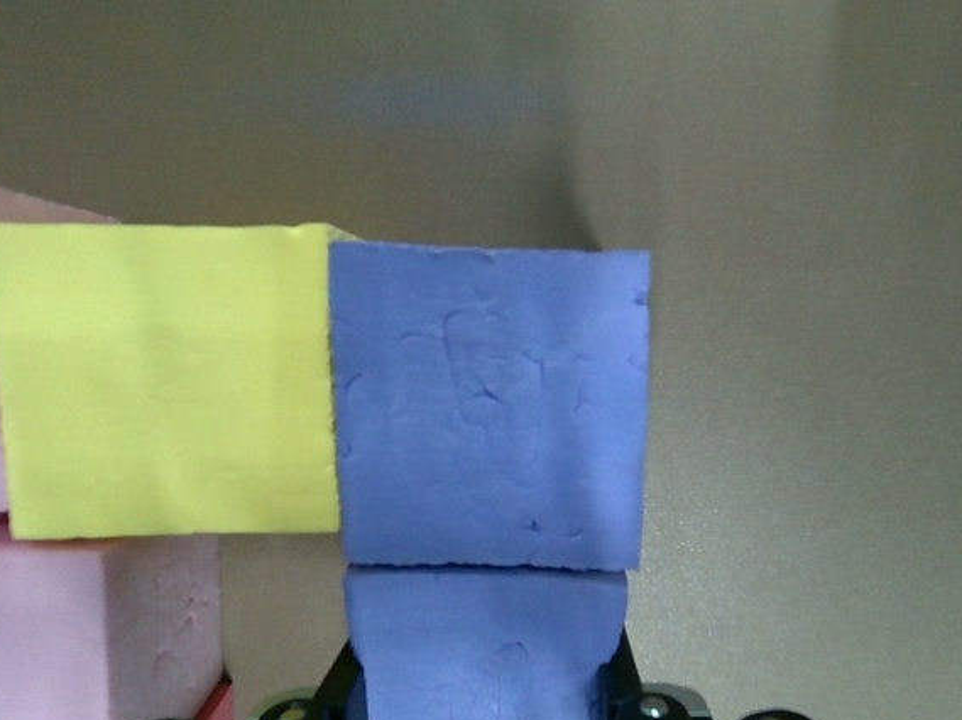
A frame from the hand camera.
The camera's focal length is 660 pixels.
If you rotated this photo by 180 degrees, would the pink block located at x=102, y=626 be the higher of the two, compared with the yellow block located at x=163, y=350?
Yes.
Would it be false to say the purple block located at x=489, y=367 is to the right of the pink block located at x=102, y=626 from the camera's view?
No.
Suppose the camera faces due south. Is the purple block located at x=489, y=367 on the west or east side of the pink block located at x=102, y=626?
West.
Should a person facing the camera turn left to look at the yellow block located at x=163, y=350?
No.
